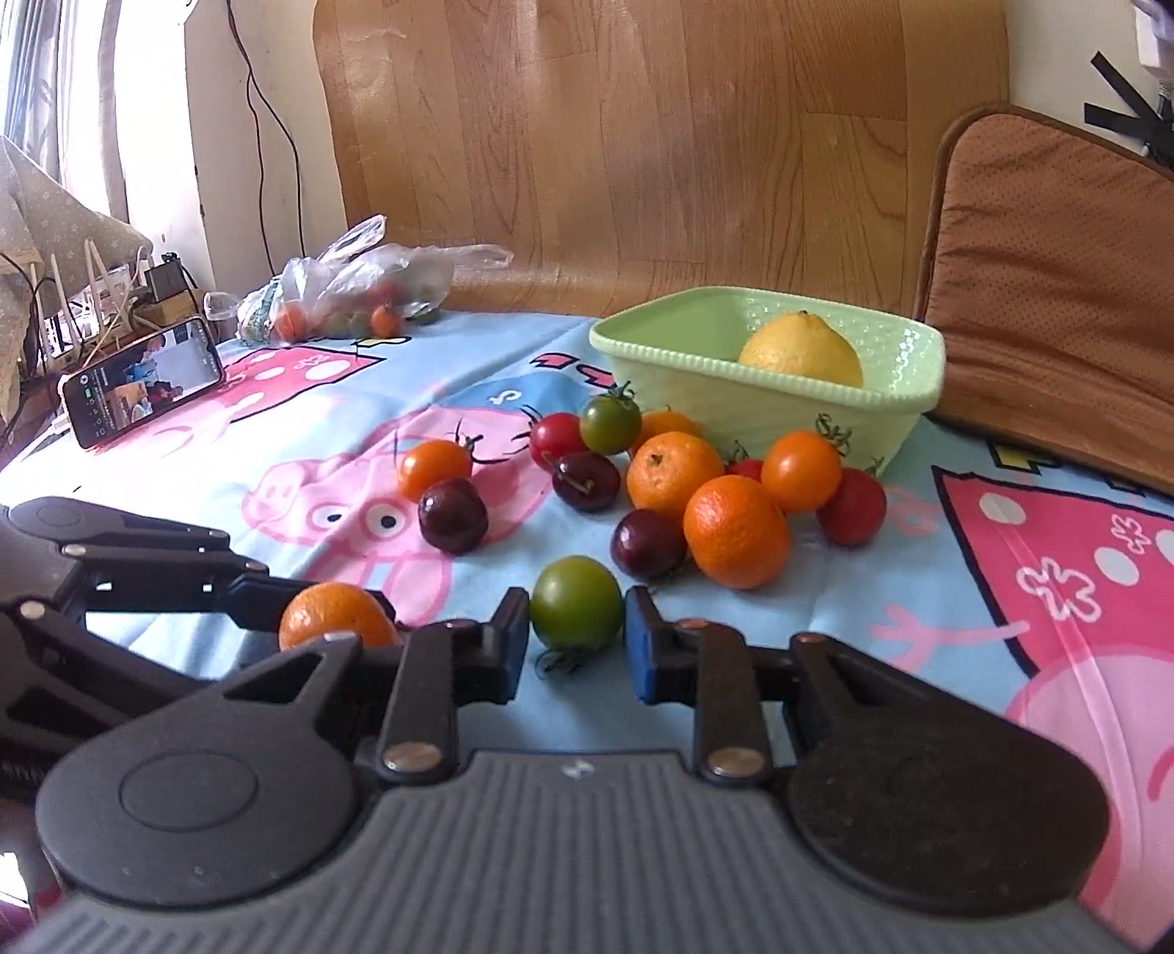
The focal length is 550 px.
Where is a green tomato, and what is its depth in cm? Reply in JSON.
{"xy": [577, 604], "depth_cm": 13.3}
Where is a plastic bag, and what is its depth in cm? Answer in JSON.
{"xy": [353, 287], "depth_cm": 47.3}
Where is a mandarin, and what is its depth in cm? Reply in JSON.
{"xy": [334, 615], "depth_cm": 11.8}
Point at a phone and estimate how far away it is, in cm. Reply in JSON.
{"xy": [144, 382], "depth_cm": 37.1}
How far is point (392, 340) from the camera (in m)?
0.477
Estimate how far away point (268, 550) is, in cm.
21.2
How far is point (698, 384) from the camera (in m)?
0.228
